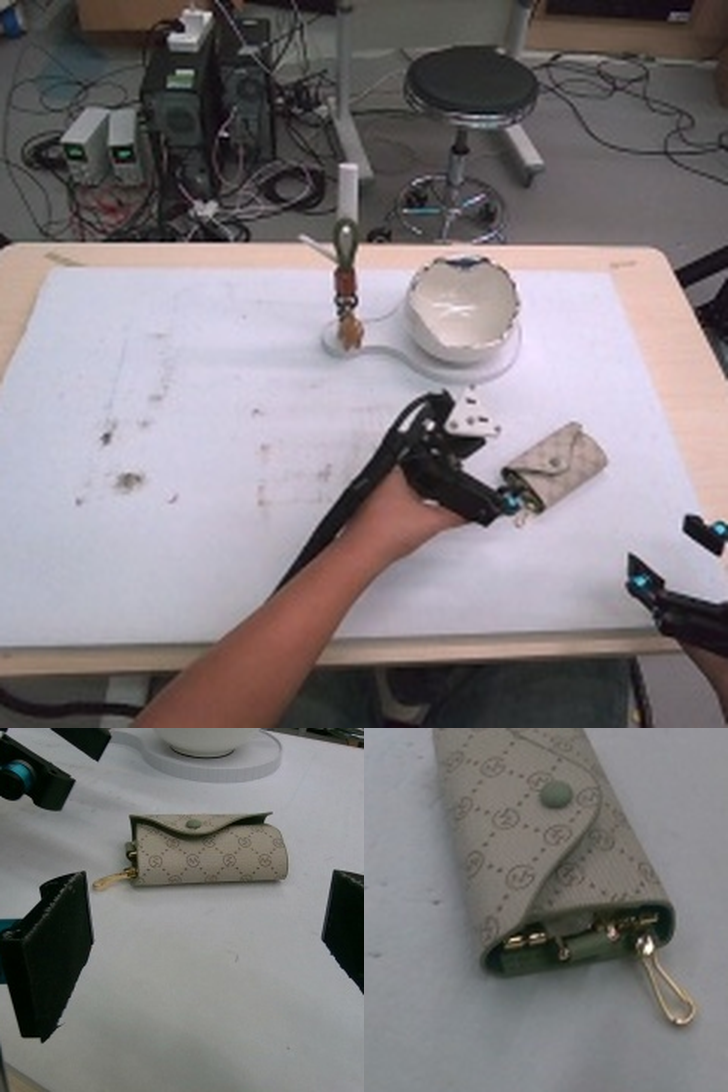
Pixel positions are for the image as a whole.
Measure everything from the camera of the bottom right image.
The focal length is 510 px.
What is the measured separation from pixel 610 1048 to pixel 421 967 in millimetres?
62

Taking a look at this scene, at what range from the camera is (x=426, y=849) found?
18.9 centimetres

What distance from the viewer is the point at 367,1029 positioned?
0.478ft

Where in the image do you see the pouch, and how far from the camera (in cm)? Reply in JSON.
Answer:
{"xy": [547, 840], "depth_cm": 15.6}

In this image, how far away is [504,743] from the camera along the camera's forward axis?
0.180m

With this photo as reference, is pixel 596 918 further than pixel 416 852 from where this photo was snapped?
No

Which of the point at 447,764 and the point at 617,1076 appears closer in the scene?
the point at 617,1076

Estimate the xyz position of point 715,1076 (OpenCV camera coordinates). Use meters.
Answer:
(0.047, 0.047, 0.150)

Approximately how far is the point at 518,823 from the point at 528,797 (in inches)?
0.44

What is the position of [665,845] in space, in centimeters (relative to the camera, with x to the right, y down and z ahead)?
(4.5, -2.5, 20.2)

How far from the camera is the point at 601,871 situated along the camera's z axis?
15.7 cm

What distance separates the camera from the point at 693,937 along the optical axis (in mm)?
178

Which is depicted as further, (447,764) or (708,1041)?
(447,764)

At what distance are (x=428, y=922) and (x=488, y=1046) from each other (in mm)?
47

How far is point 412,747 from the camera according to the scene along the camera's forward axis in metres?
0.224

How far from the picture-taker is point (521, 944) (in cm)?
15.5

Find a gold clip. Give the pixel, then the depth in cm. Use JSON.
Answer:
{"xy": [667, 986], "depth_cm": 16.5}

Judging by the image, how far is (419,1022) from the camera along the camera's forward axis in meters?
0.149

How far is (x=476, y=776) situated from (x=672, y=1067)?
11.2cm
